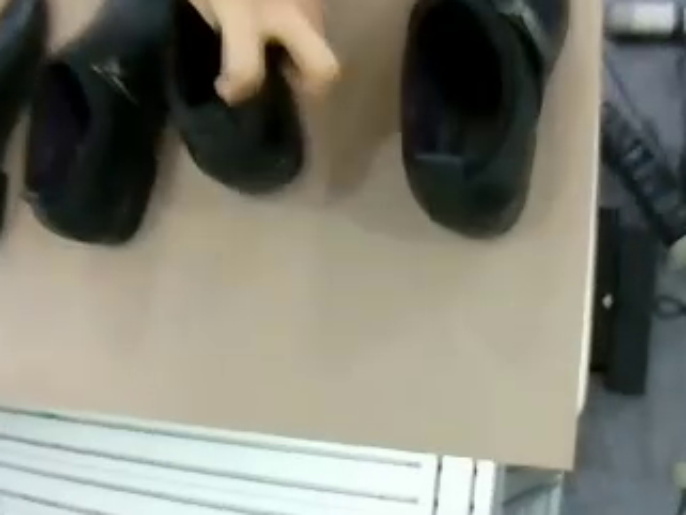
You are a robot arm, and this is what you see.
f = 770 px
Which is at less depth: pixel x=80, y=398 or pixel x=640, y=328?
pixel x=80, y=398
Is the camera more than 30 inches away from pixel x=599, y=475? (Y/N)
Y
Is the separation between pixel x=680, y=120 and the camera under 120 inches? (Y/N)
Y
